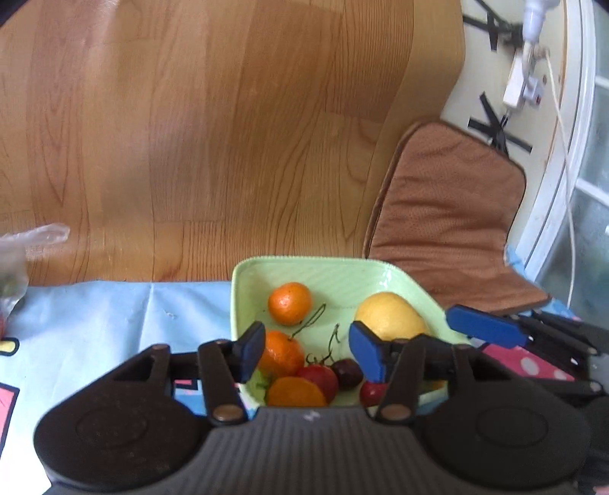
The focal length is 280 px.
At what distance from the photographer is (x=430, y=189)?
36.9cm

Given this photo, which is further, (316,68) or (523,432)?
(316,68)

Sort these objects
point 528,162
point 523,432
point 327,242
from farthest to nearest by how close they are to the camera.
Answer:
point 528,162, point 327,242, point 523,432

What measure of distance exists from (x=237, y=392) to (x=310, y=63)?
29.0 centimetres

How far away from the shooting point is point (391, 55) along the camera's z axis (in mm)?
246

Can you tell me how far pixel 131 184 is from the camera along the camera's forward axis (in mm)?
258

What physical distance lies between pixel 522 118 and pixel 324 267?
48.5cm

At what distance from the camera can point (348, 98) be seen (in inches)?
10.78

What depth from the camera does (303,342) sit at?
240mm

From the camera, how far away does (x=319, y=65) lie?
23.9 centimetres

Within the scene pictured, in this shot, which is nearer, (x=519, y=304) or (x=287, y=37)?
(x=287, y=37)

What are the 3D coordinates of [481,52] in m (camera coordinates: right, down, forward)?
(0.263, -0.324, 0.289)

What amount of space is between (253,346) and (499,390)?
9.3 centimetres

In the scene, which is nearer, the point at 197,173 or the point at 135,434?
the point at 135,434

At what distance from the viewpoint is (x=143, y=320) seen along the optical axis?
0.22m

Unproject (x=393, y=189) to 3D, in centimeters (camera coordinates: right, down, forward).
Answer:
(10.8, -9.6, 35.6)

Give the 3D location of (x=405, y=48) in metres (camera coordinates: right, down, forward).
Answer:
(0.107, -0.243, 0.243)

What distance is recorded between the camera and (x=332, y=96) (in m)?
0.27

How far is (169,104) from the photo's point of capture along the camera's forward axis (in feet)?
0.73

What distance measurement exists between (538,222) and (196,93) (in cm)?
71.8

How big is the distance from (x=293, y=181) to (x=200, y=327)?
7.65 inches

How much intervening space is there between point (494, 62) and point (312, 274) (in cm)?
44.7

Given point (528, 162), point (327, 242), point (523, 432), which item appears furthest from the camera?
point (528, 162)
